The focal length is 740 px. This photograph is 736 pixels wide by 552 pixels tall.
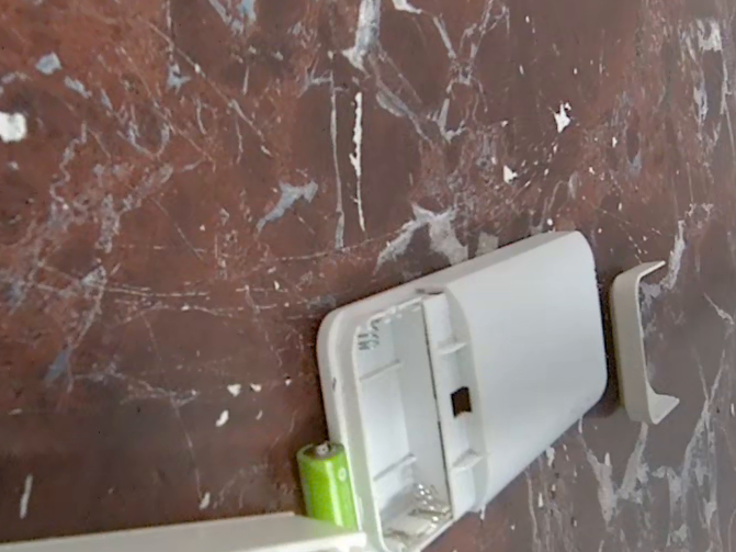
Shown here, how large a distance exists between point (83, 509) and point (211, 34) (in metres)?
0.087

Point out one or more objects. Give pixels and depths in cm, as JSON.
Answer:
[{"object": "lime-green battery", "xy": [327, 492], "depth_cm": 15.5}, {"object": "smaller white remote", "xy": [464, 382], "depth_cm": 18.6}]

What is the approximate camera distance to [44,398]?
110mm

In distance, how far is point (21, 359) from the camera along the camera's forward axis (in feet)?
0.351

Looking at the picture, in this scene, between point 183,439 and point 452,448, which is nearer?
point 183,439

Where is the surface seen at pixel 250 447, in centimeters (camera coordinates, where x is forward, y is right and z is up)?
(14.7, -2.5, -3.2)

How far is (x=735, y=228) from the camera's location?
1.593 ft

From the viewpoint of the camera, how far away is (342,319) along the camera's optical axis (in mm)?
166

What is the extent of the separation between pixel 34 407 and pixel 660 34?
0.359m

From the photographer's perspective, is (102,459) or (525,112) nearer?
(102,459)

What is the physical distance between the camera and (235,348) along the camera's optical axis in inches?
5.71

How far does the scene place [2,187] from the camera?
10.6 cm

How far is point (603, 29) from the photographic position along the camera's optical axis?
32.5cm

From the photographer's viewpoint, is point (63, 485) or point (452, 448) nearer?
point (63, 485)

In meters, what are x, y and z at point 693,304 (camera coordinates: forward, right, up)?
(0.404, 0.154, -0.013)

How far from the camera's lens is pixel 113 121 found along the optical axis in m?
0.124

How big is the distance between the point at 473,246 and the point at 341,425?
82 mm
